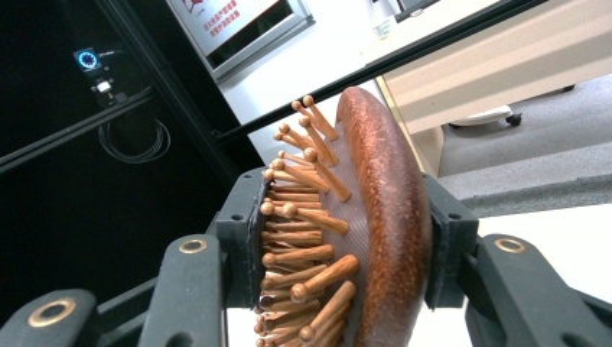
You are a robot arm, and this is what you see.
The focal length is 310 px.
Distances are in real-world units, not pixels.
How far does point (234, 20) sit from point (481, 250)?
about 147.3 centimetres
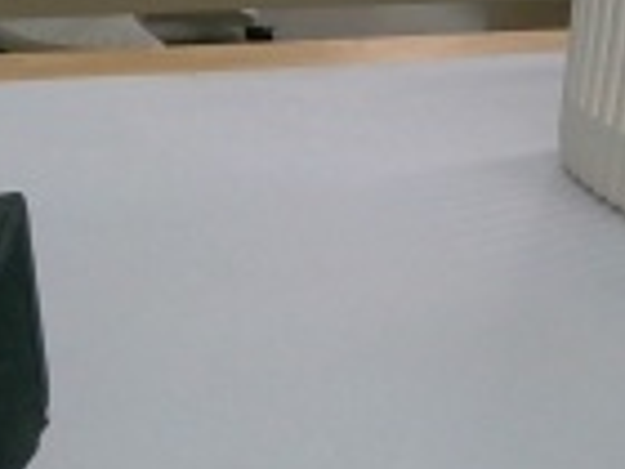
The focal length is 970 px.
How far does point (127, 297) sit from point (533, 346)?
about 11.6 centimetres
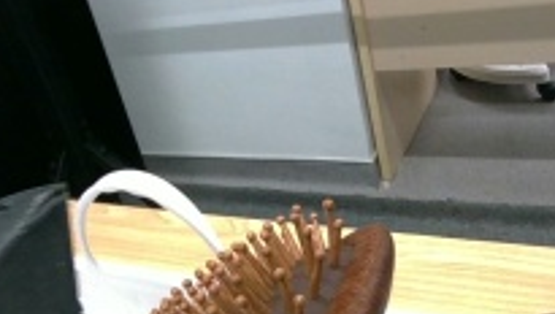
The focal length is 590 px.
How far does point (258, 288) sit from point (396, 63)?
about 132.6 centimetres
